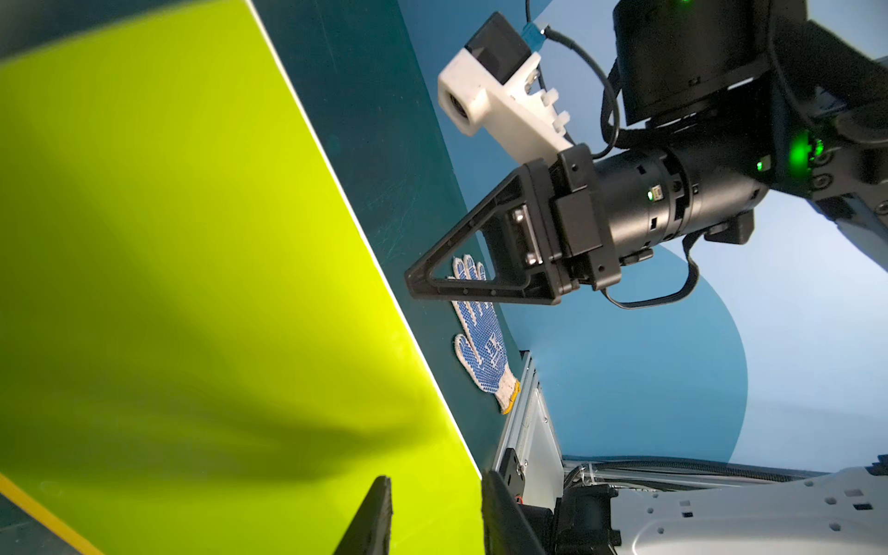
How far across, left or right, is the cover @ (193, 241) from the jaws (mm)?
50 mm left.

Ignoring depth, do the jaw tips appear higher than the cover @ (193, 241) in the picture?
No.

